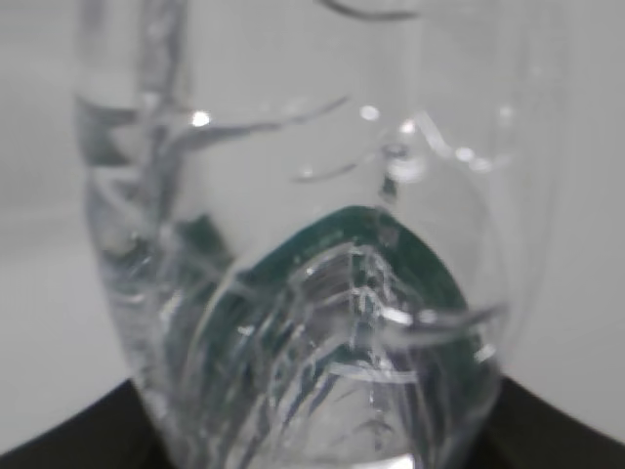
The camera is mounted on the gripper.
Query: How do pixel <539, 442> and pixel <34, 163> compare, which is closer to the camera? Use a full sentence.
Result: Of the two, pixel <539, 442> and pixel <34, 163>, the one nearest the camera is pixel <539, 442>.
Query: How do pixel <583, 149> and pixel <90, 315> compare, which is closer to the camera? Use a full sentence.
Result: Of the two, pixel <583, 149> and pixel <90, 315>, the one nearest the camera is pixel <90, 315>.
Query: What depth does the camera see pixel <569, 277> at? Use a full sentence.
Result: The range from the camera to pixel <569, 277> is 15.7 inches.
